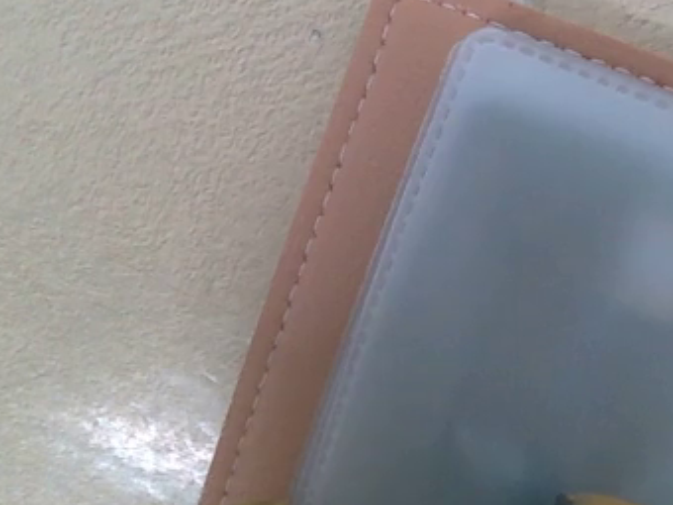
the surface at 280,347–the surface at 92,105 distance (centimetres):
4.0
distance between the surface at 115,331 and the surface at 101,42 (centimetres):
3.8
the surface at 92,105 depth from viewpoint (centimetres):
10.5
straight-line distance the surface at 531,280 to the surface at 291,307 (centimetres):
3.2
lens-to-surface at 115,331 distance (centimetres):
10.9
